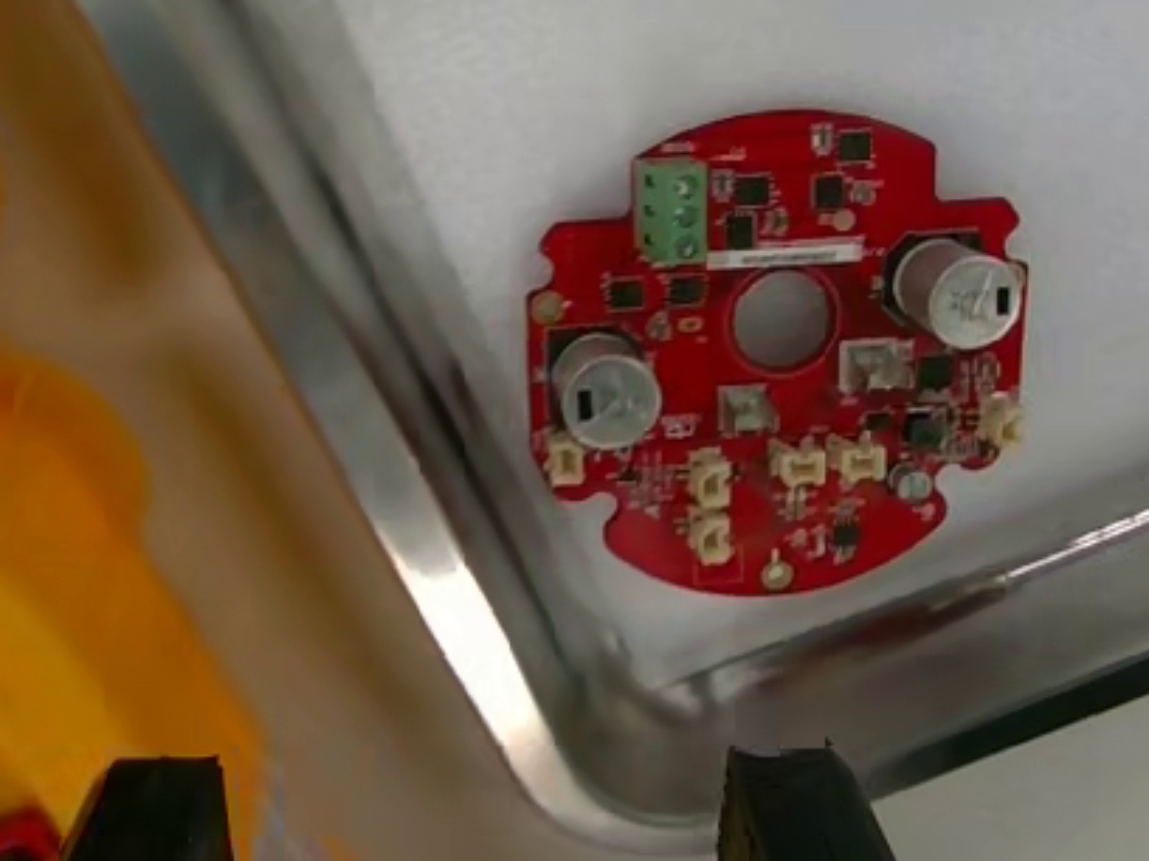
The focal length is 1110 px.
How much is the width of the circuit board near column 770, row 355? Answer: Approx. 9.0 centimetres.
